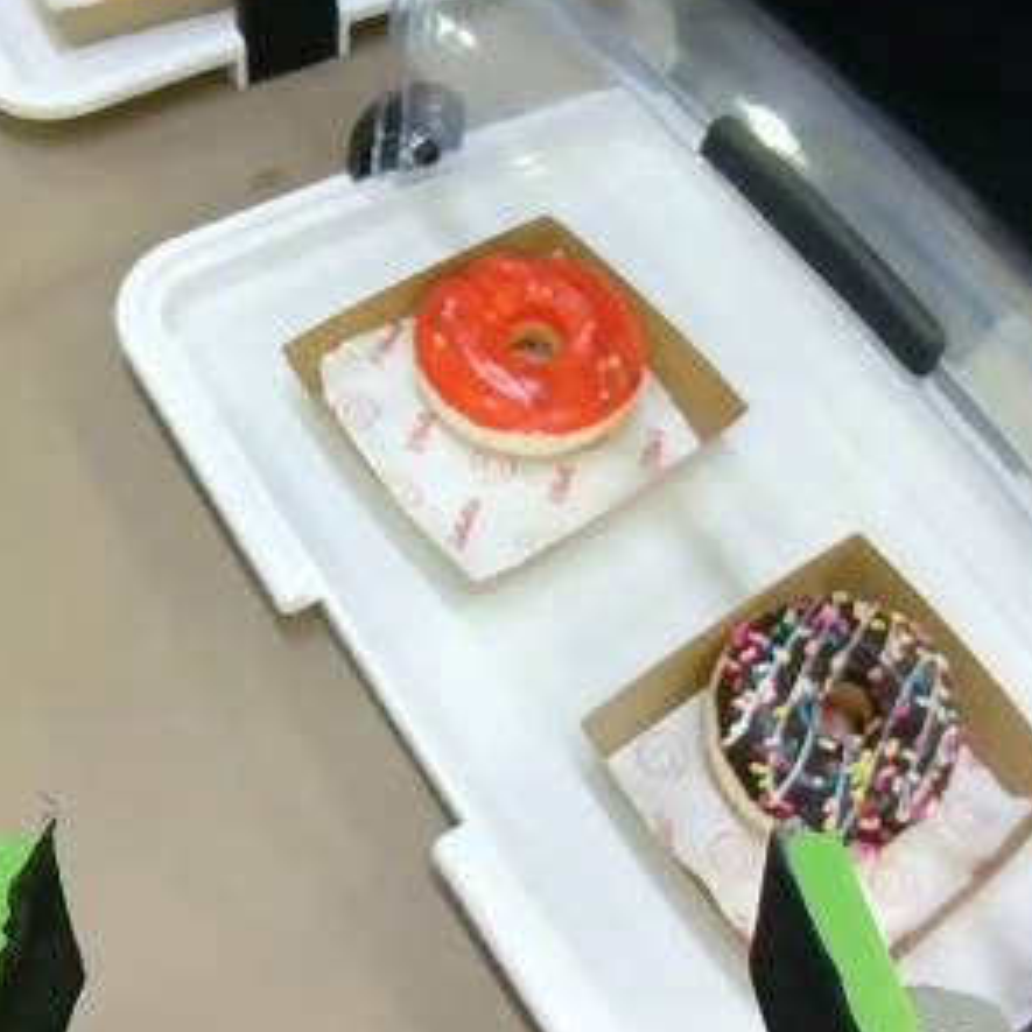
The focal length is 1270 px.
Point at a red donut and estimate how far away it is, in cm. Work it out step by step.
Location: (529, 341)
Endpoints: (418, 353), (645, 353)
Apparent size = 645 - 418 = 227 px
Physical size: about 9.1 cm
Distance from the camera = focal length * physical size / apparent size = 1270 * 9.1 / 227 = 50.9 cm
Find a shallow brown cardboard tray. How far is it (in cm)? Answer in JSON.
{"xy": [1009, 746], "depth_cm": 42.4}
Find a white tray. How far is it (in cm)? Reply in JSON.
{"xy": [599, 928], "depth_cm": 40.9}
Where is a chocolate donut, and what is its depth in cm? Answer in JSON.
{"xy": [841, 729], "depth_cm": 41.6}
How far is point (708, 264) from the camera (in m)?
0.57
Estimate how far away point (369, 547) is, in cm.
48.2
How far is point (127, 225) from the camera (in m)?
0.57
